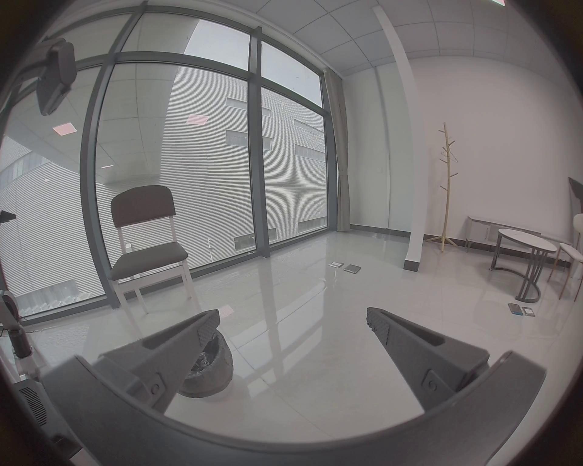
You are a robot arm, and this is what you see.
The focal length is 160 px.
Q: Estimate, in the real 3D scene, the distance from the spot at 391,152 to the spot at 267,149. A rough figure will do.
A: About 1.9 metres.
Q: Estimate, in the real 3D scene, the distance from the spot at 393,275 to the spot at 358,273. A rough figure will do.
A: About 0.3 metres.
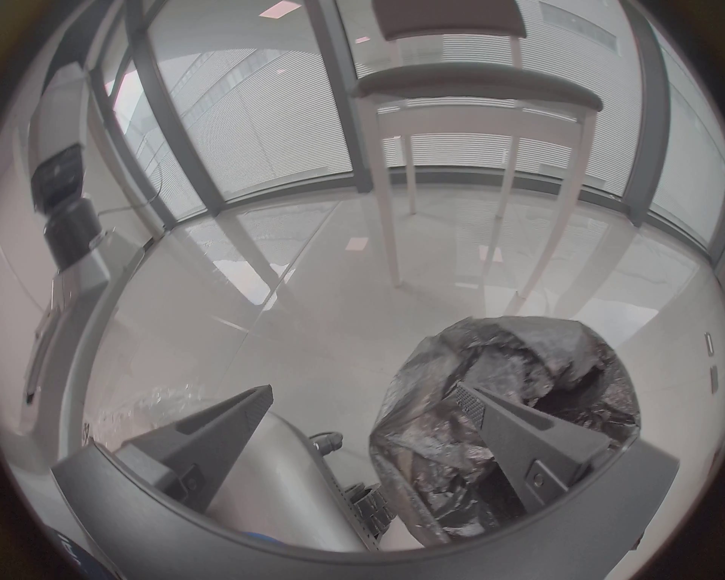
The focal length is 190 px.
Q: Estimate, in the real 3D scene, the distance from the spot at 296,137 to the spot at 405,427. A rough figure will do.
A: About 1.3 metres.
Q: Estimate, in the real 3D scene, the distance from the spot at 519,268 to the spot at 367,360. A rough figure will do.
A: About 0.5 metres.
